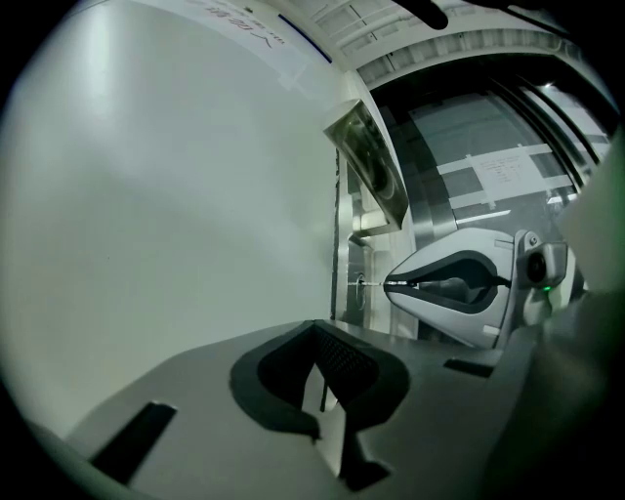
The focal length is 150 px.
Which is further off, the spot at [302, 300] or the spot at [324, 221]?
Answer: The spot at [324, 221].
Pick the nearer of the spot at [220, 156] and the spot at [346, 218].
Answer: The spot at [220, 156].
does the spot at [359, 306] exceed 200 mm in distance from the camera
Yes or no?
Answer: No.
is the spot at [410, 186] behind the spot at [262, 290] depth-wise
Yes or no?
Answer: Yes.
